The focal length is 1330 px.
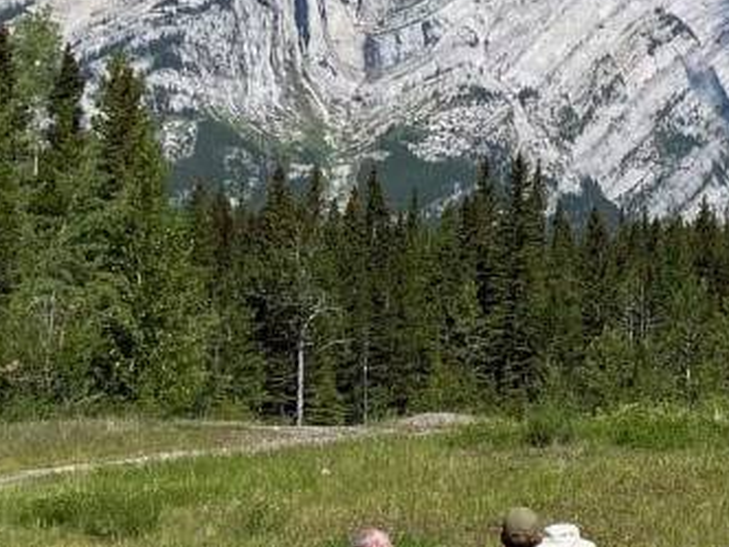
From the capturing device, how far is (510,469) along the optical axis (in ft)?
76.2

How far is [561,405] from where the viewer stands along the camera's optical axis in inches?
1200

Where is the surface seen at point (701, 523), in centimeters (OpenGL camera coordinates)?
(470, -349, -1852)

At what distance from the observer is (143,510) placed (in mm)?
20120

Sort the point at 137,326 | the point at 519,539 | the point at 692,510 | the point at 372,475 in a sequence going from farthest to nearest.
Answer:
the point at 137,326 > the point at 372,475 > the point at 692,510 > the point at 519,539

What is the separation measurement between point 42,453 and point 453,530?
1449 centimetres

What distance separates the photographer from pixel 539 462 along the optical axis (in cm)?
2408

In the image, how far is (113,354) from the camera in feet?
164

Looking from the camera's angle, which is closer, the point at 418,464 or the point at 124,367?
the point at 418,464

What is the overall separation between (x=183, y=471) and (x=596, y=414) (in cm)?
1012

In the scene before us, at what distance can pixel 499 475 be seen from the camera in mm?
22634

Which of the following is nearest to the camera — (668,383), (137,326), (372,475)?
(372,475)

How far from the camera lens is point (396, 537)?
59.0 feet

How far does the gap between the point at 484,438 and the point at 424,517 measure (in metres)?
8.86

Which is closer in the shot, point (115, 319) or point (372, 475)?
point (372, 475)

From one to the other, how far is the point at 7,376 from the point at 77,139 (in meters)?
17.3

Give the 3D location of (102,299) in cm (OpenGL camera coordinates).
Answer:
(-986, -96, -5123)

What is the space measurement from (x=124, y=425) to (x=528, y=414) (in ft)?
37.9

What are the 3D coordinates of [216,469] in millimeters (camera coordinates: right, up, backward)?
(-2692, -3564, -24924)

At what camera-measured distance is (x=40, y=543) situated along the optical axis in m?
18.7

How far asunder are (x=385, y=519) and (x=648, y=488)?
457cm

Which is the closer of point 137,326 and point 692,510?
point 692,510

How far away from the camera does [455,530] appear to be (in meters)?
18.7
